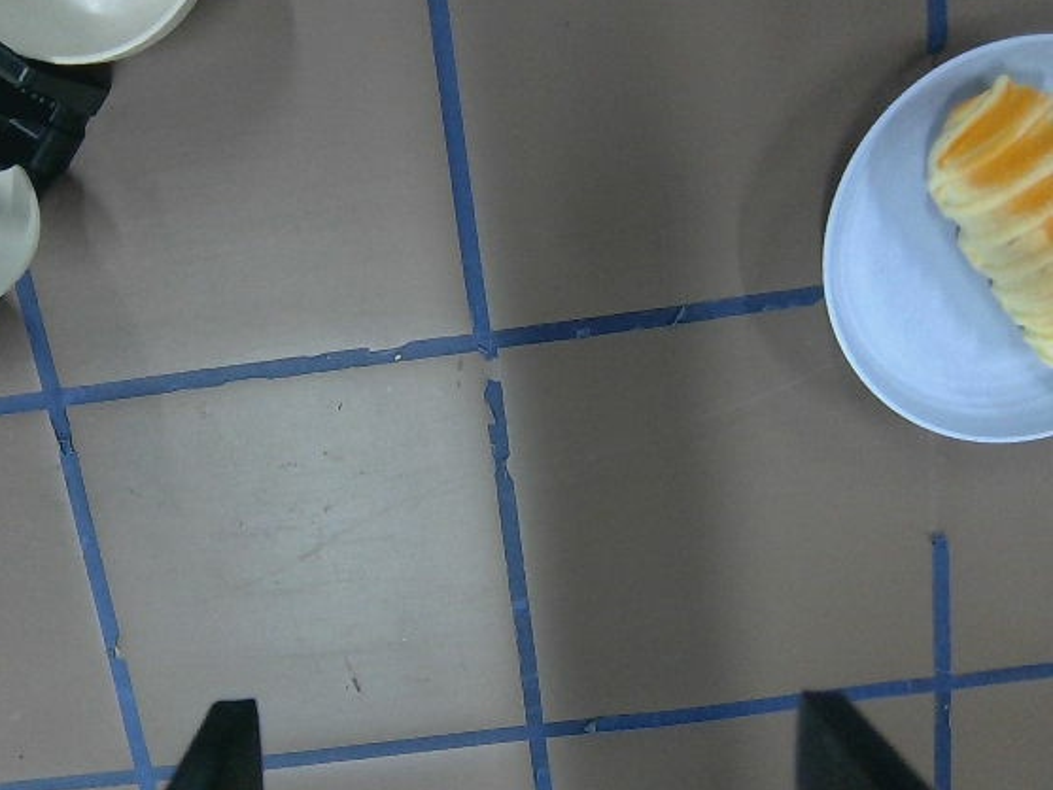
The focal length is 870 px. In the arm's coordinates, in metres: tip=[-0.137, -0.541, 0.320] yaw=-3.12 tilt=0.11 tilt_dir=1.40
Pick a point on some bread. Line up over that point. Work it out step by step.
Bread: pixel (991, 154)
Going straight down, the gripper lands at: (488, 379)
Gap right in the picture ≈ 0.232 m
Gap up in the picture ≈ 0.115 m
Picture right, in the arm's axes = (cos(yaw), sin(yaw)) = (cos(-3.12), sin(-3.12)) = (-1.000, -0.022)
Picture up, in the arm's axes = (-sin(yaw), cos(yaw)) = (0.022, -1.000)
Move = gap right * picture right + gap up * picture up = 0.232 * (-1.000, -0.022) + 0.115 * (0.022, -1.000) = (-0.229, -0.120) m
Goal = tip + move = (-0.137, -0.541) + (-0.229, -0.120) = (-0.366, -0.661) m
Length of the move = sqrt((-0.229)^2 + (-0.120)^2) = 0.259 m
Lined up to begin with (within 0.02 m)? 0.259 >= 0.02, so no
